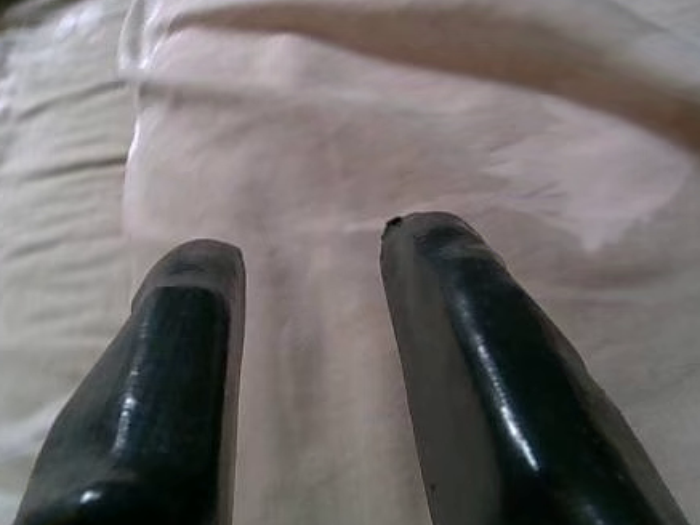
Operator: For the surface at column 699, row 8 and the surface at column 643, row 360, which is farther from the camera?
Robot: The surface at column 699, row 8, I'd say.
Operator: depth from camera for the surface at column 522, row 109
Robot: About 7.2in.
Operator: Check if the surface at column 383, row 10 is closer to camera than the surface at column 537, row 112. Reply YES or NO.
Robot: NO
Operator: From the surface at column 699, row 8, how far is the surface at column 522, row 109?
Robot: Best guess: 2.1in.
